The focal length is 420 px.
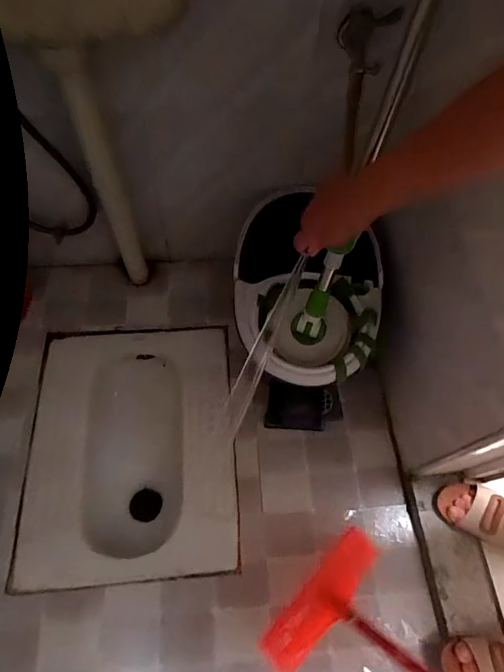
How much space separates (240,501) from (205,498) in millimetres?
70

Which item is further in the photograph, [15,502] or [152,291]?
[152,291]

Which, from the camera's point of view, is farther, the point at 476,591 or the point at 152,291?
the point at 152,291

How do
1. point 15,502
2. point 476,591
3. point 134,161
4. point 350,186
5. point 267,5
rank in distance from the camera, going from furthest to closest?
point 134,161 → point 15,502 → point 476,591 → point 267,5 → point 350,186

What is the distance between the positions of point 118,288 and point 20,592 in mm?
680

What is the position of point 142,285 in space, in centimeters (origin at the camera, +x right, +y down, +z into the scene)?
(-27.6, -12.8, 104.9)

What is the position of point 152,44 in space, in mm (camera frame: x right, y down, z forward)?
(-182, -535, 761)

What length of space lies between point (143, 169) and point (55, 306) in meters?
0.392

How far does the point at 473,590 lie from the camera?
741 millimetres

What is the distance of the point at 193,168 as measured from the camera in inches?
37.59

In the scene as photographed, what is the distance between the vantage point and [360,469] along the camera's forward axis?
87.0 centimetres

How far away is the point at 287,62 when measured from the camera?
771 mm

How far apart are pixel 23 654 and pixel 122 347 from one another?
0.591 meters

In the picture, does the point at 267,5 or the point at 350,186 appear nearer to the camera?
the point at 350,186

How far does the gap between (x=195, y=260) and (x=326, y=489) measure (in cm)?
64.5

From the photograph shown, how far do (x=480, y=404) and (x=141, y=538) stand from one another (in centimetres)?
73.0

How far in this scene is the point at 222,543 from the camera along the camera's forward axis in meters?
0.799

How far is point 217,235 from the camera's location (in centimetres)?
106.6

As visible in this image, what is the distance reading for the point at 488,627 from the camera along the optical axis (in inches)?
27.97

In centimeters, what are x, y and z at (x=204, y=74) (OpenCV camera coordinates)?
(-9.2, -51.0, 80.8)

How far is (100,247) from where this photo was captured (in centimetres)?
99.8

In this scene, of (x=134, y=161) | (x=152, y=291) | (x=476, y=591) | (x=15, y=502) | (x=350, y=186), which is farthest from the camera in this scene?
(x=152, y=291)

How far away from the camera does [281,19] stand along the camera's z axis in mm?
680
